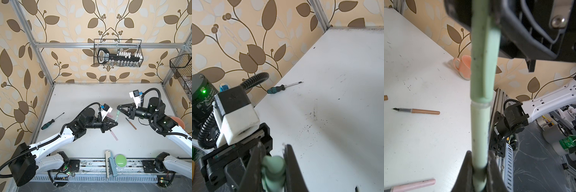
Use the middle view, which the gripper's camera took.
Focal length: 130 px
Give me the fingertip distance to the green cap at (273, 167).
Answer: 1.0 in
